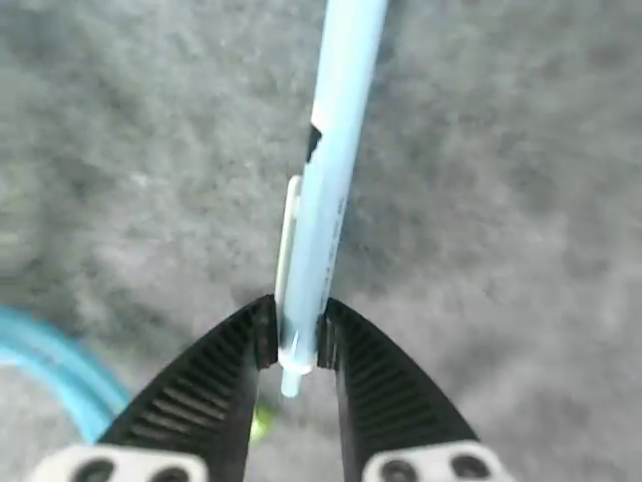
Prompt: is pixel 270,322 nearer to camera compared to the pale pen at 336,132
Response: No.

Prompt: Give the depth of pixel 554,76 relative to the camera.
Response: 10.6 cm.

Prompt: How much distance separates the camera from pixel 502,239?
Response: 12.6 cm.

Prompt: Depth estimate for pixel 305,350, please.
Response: 12.6 cm.

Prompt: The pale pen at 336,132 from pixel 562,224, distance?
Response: 6.9 cm.

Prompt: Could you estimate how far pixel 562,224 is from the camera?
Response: 12.3 cm.

